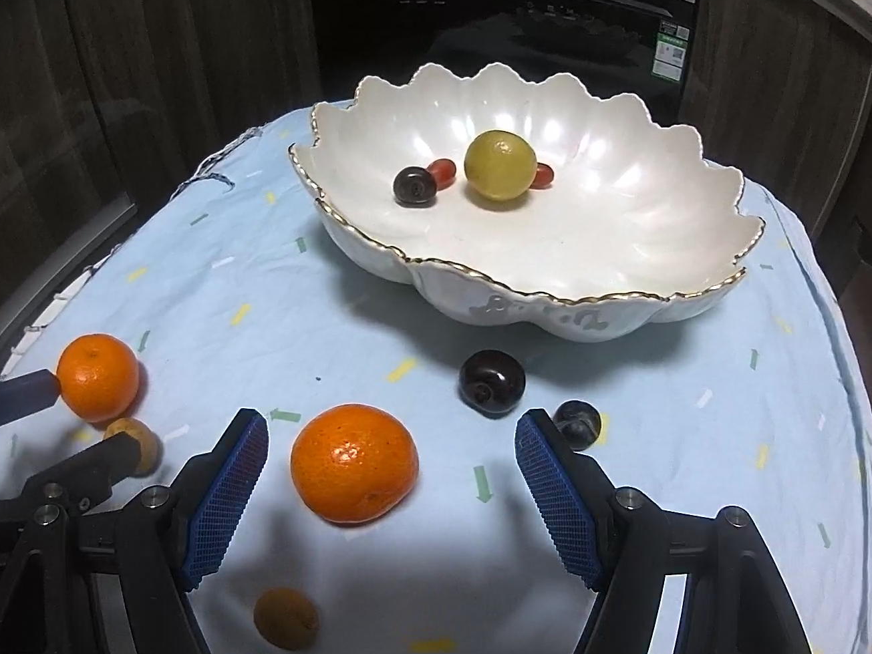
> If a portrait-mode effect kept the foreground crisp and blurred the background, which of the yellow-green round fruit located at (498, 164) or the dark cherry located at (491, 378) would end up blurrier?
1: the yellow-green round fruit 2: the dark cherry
1
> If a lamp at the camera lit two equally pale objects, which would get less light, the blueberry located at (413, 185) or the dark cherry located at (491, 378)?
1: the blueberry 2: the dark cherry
1
